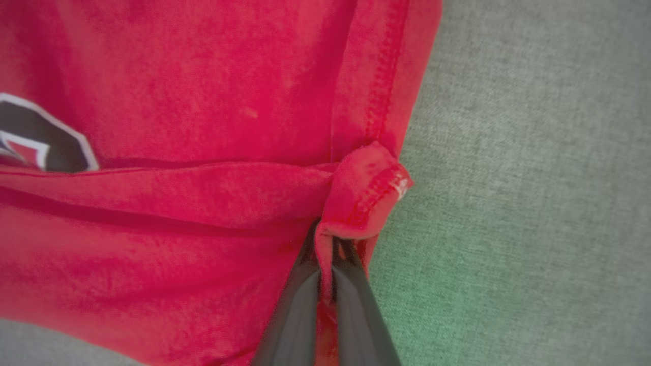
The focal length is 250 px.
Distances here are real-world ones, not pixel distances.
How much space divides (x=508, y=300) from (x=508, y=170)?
0.057m

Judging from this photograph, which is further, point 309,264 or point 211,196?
point 211,196

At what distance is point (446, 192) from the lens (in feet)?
0.349

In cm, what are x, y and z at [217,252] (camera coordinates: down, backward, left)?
(2.1, -10.4, 4.5)

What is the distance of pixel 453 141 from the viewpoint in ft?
0.343

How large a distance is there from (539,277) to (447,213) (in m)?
0.049

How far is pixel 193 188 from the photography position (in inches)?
3.99

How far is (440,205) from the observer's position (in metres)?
0.107

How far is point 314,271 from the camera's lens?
0.242 ft

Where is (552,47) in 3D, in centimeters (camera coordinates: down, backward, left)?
(-6.5, -9.9, -9.5)

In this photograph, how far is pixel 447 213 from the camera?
0.351 ft

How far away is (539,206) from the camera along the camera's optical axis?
0.340ft

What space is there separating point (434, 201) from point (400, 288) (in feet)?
0.137

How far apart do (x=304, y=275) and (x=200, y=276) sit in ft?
0.194

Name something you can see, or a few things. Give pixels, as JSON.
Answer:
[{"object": "red hem", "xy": [366, 187]}]

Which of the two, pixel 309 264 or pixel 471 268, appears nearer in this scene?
pixel 309 264

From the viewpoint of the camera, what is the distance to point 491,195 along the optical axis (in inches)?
4.13

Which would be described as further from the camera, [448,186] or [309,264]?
[448,186]
